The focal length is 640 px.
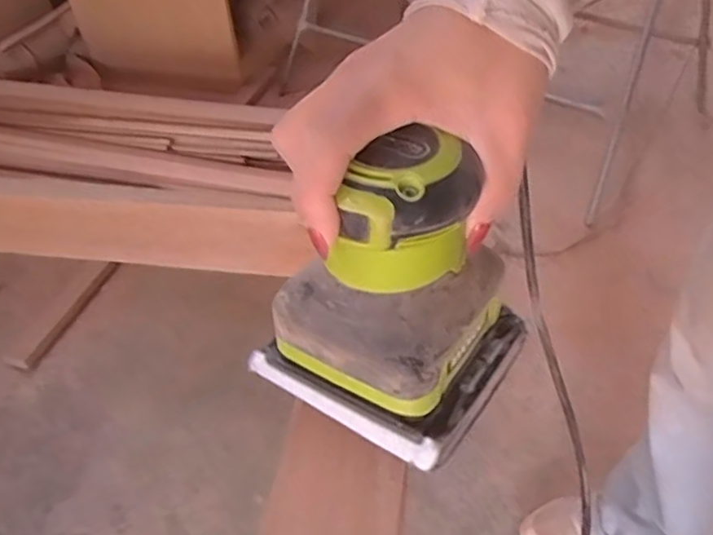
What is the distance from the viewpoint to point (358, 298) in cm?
27.6

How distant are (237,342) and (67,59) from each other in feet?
4.482

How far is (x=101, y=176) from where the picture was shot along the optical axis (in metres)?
1.473

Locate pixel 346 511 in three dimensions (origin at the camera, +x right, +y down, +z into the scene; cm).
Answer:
(-0.5, 11.8, 31.0)

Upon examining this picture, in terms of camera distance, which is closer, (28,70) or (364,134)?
(364,134)

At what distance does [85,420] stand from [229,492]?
327 millimetres

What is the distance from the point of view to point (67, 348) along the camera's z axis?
47.61 inches

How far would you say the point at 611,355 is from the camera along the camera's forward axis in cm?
118.7

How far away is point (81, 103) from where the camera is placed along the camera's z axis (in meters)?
1.561

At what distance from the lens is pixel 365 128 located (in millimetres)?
245

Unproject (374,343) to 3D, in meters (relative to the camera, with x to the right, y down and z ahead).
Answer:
(0.007, 0.032, 0.269)

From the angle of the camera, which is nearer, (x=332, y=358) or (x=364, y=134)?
(x=364, y=134)

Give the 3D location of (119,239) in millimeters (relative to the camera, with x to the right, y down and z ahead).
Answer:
(-210, -25, 558)

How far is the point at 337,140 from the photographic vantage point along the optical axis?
0.782 ft

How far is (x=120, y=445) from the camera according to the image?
1080 mm

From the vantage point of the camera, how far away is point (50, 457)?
105.7 centimetres

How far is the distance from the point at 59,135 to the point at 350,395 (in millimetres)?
1497

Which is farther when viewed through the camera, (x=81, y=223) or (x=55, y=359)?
(x=55, y=359)

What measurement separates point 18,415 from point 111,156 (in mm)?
648

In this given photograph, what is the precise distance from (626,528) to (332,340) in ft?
2.416

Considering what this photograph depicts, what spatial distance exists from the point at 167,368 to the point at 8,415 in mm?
287

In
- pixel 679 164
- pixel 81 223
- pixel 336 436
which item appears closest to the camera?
pixel 336 436

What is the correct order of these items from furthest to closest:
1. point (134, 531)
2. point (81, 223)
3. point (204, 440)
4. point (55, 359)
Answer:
point (55, 359) → point (204, 440) → point (134, 531) → point (81, 223)
